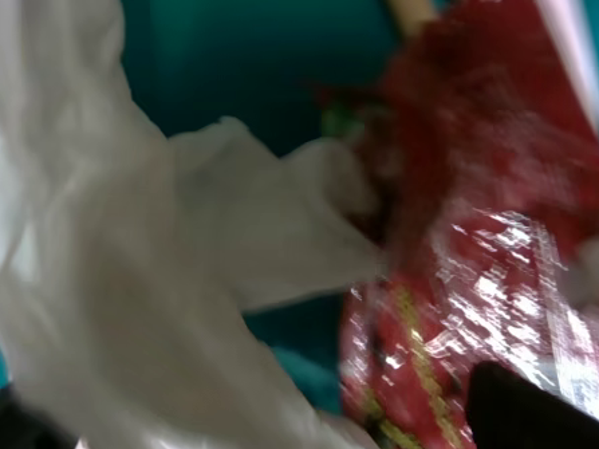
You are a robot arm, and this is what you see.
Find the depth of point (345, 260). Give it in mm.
It's about 90 mm away.
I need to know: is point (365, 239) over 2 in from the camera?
yes
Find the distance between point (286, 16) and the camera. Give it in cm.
It's 8.7 cm away.
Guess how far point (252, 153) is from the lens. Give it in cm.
About 9.1 cm from the camera.
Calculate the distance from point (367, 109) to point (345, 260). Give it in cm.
3.1 cm
